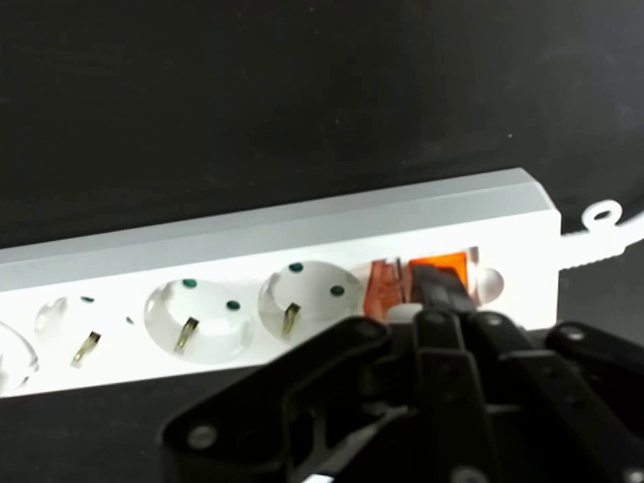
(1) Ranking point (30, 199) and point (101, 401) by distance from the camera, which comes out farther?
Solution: point (101, 401)
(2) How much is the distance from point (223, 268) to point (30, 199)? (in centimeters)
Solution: 9.3 centimetres
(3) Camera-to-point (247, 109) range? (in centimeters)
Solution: 18.2 centimetres
